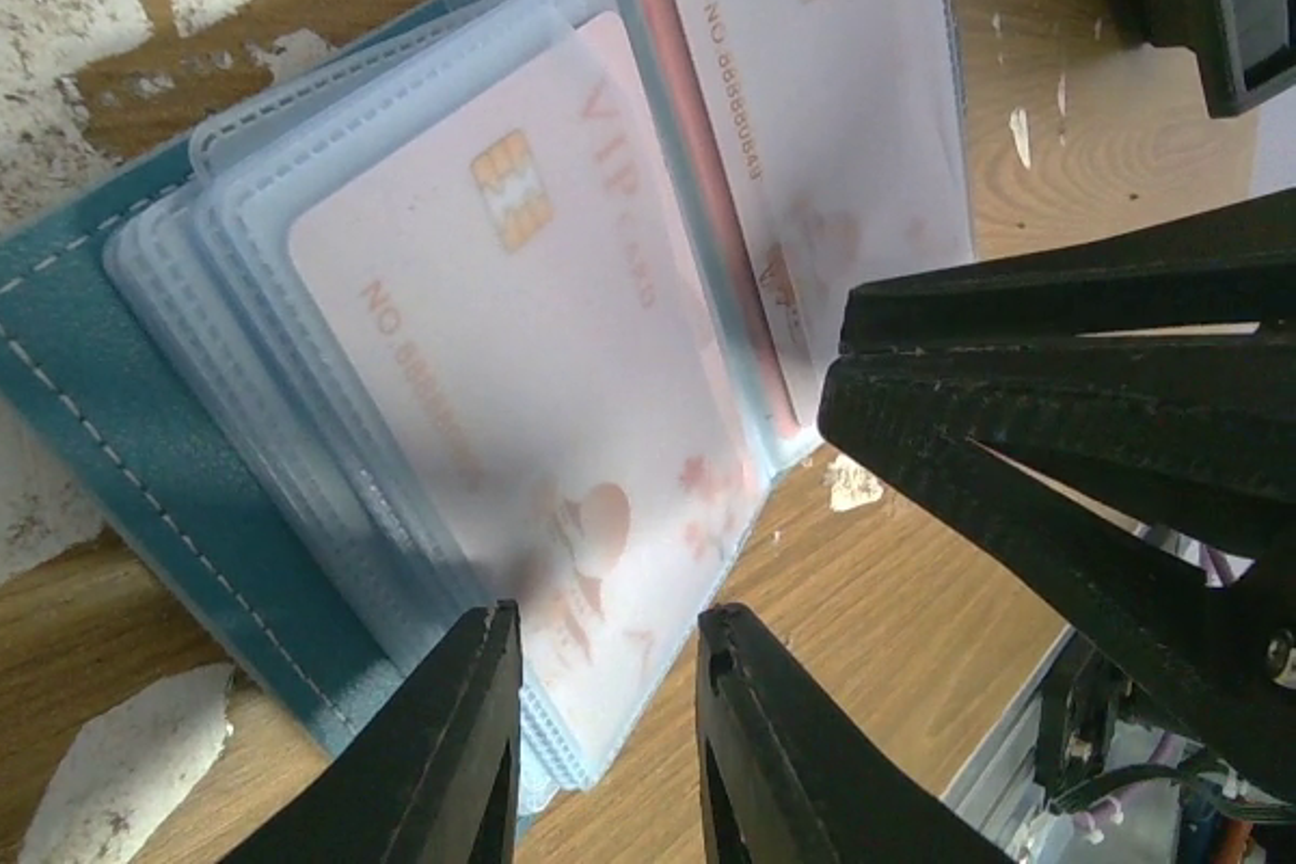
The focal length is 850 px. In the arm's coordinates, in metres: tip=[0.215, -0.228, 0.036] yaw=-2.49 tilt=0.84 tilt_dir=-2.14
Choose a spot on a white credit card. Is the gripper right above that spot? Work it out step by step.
White credit card: at (502, 279)
Where the gripper would land: (532, 620)
Offset right in the picture: about -0.003 m
Offset up in the picture: about 0.042 m
Picture right, in the arm's axes = (cos(yaw), sin(yaw)) = (cos(-2.49), sin(-2.49)) = (-0.795, -0.606)
Picture up, in the arm's axes = (-sin(yaw), cos(yaw)) = (0.606, -0.795)
Move = offset right * picture right + offset up * picture up = -0.003 * (-0.795, -0.606) + 0.042 * (0.606, -0.795) = (0.028, -0.032) m
Goal = tip + move = (0.215, -0.228) + (0.028, -0.032) = (0.243, -0.260) m
Length of the move = sqrt(0.028^2 + (-0.032)^2) = 0.043 m
Lined up (within 0.02 m)? 0.043 >= 0.02, so no
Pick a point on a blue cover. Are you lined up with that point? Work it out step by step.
Blue cover: at (31, 312)
Where the gripper would land: (532, 620)
Offset right in the picture: about -0.046 m
Offset up in the picture: about 0.042 m
Picture right, in the arm's axes = (cos(yaw), sin(yaw)) = (cos(-2.49), sin(-2.49)) = (-0.795, -0.606)
Picture up, in the arm's axes = (-sin(yaw), cos(yaw)) = (0.606, -0.795)
Move = offset right * picture right + offset up * picture up = -0.046 * (-0.795, -0.606) + 0.042 * (0.606, -0.795) = (0.062, -0.006) m
Goal = tip + move = (0.215, -0.228) + (0.062, -0.006) = (0.277, -0.234) m
Length of the move = sqrt(0.062^2 + (-0.006)^2) = 0.062 m
Lined up (within 0.02 m)? 0.062 >= 0.02, so no
